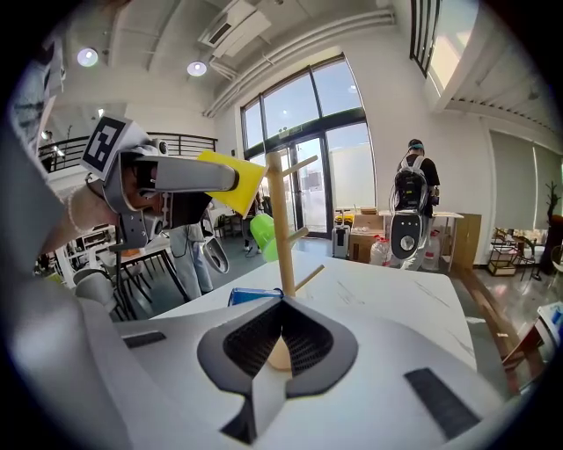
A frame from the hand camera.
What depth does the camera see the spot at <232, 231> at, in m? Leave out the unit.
4.310

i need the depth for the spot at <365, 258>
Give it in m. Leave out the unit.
1.688

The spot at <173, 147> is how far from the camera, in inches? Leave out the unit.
118.8

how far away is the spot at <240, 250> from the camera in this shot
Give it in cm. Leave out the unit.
303.7

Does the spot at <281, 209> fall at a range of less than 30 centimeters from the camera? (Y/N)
Y.

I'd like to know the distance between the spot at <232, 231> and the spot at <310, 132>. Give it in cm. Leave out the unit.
368.2

